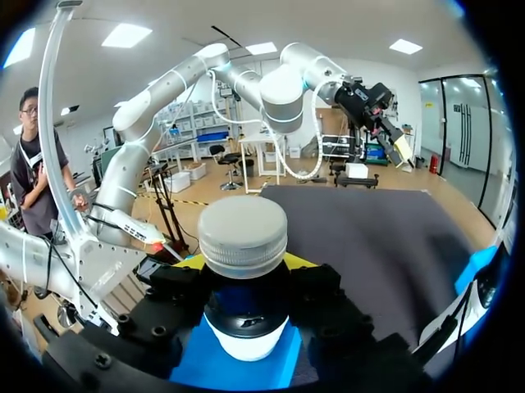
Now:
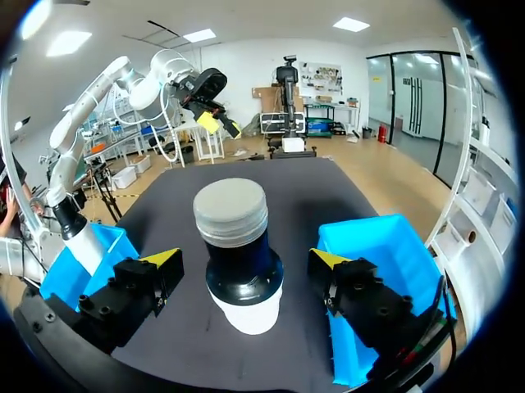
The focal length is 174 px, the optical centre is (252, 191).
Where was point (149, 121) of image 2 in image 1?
[274, 122]
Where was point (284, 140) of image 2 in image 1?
[348, 165]
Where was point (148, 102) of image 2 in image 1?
[291, 100]
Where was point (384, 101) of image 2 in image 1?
[436, 128]
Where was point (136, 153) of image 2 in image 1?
[191, 159]
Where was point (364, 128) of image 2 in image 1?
[417, 158]
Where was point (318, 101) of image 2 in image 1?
hidden
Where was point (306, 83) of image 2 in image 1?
hidden
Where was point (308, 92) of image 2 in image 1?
hidden
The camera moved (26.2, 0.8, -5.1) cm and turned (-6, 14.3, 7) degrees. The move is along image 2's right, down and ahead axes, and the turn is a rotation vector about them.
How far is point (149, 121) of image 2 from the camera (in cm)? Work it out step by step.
Match in image 1: (274, 122)
Lens distortion: too large to triangulate
Estimated depth ≈ 44.9 cm
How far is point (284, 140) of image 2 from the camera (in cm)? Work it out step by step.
Match in image 1: (348, 165)
Lens distortion: too large to triangulate
Estimated depth ≈ 241.2 cm
